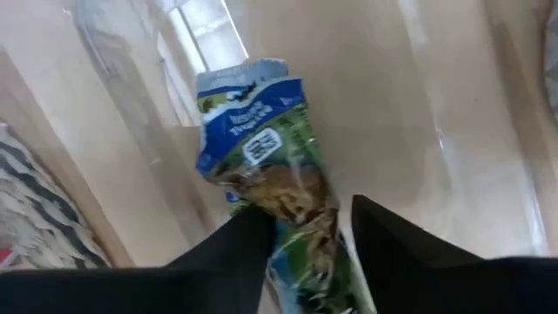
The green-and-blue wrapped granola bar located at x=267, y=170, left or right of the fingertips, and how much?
About 1.5 cm to the left, I think.
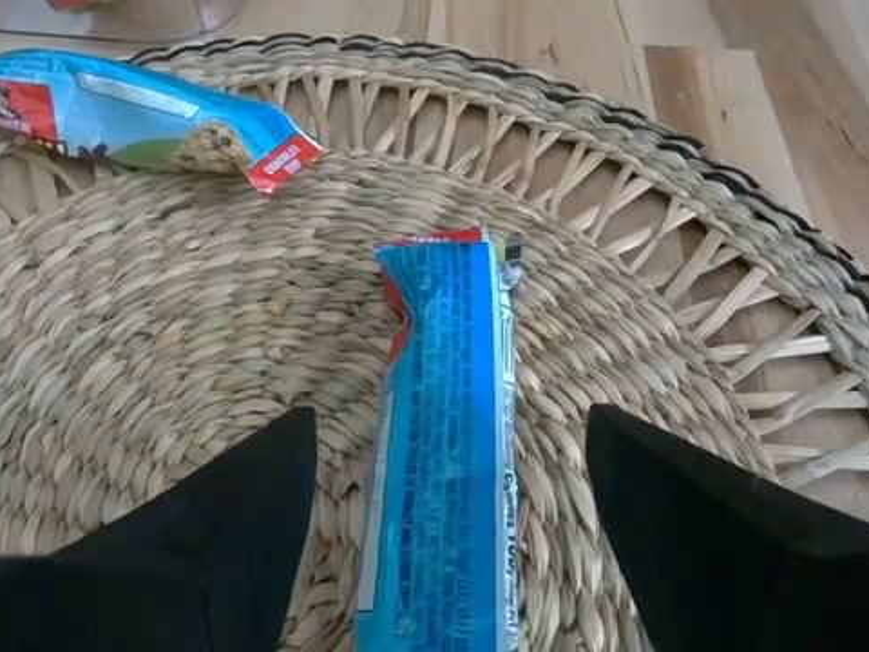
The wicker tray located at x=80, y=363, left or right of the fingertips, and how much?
About 9.7 cm to the left, I think.
